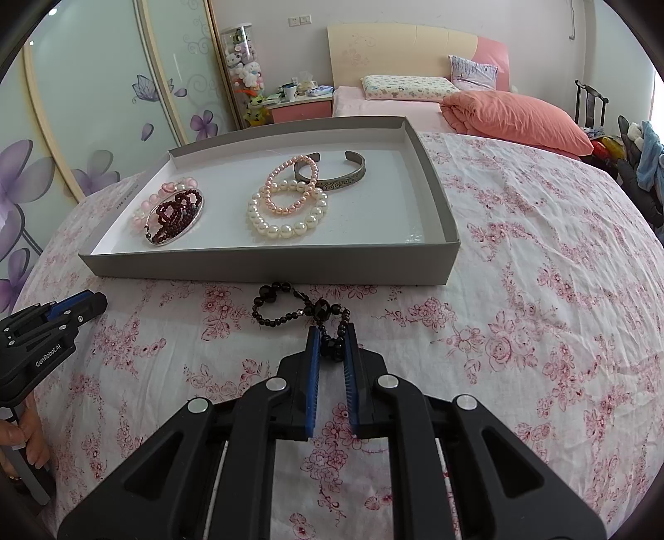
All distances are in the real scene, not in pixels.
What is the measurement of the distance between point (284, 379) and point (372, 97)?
1.693 m

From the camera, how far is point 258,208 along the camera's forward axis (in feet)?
0.668

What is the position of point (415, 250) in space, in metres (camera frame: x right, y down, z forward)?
(0.040, -0.009, 0.117)

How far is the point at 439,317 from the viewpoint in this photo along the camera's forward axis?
128mm

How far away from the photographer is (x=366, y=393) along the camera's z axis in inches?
2.99

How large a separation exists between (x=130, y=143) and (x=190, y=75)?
2.401 ft

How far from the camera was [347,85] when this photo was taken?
5.234 feet

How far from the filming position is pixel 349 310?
0.452 feet

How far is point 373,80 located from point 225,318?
1841 mm

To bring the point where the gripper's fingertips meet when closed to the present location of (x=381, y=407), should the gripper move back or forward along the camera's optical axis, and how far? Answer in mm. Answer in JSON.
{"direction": "back", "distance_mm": 59}

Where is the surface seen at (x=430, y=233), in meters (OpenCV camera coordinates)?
(0.066, -0.024, 0.162)

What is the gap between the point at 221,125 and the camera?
1.644 m

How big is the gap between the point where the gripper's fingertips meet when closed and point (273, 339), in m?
0.033

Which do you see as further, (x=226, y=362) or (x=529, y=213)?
(x=529, y=213)

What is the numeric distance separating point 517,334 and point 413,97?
1665 mm

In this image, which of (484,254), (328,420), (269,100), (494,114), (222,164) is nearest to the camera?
(328,420)

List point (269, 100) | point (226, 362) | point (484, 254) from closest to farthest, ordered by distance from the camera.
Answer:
point (226, 362), point (484, 254), point (269, 100)

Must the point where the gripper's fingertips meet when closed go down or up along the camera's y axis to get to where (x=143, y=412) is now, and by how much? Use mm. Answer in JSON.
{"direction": "down", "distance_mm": 49}

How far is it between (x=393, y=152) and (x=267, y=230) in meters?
0.163

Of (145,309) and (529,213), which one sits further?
(529,213)

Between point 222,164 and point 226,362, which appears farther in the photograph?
point 222,164

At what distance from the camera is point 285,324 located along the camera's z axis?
0.447 ft

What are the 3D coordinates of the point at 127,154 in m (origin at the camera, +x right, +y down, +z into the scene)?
(-0.976, -0.549, 0.837)

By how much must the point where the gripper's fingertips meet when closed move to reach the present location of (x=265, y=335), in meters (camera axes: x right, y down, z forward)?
(-0.037, -0.001, 0.004)

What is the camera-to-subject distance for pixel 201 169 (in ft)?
0.928

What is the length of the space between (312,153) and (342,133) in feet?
0.173

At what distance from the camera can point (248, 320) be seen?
14.0cm
